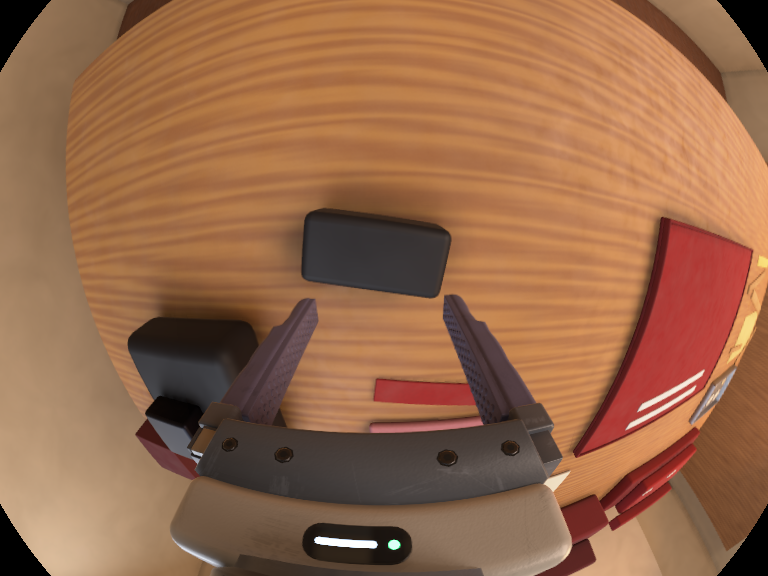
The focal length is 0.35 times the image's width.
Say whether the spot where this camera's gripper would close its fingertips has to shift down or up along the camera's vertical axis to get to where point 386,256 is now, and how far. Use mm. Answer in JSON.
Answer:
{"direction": "up", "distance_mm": 38}

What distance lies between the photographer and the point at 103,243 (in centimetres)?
24.6

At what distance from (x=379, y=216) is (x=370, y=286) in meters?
0.060

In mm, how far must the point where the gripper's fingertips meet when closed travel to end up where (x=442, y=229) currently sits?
85

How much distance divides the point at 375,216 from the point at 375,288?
0.059 metres

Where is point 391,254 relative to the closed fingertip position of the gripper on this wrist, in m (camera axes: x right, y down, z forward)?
(0.009, -0.039, 0.037)

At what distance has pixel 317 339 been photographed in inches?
11.48

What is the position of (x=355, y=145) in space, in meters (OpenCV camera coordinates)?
(-0.026, -0.131, 0.218)

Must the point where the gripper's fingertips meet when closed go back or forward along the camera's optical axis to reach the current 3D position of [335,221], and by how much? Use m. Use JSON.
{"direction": "forward", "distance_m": 0.029}

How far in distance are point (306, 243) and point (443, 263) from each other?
4.34 inches

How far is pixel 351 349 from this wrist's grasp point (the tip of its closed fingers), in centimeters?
14.4

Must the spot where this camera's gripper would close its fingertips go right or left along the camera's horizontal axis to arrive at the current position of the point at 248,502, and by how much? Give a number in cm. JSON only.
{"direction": "left", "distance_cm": 2.4}

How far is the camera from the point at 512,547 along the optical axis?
0.026 m

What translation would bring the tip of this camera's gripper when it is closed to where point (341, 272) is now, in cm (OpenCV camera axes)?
(-3.1, -2.5, 4.3)

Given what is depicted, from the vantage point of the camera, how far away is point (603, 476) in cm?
50.2

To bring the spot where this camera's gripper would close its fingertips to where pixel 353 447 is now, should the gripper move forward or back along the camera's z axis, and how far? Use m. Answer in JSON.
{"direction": "back", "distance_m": 0.115}

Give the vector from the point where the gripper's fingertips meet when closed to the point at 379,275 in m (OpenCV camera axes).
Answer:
(-0.001, -0.023, 0.043)

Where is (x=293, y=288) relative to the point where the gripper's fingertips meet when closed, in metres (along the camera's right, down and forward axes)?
(-0.093, -0.013, 0.102)

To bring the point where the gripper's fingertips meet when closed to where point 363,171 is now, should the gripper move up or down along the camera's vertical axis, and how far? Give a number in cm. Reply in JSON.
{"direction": "up", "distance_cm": 12.0}

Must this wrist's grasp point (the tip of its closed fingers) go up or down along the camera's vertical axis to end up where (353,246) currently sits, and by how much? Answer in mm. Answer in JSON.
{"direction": "up", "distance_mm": 45}
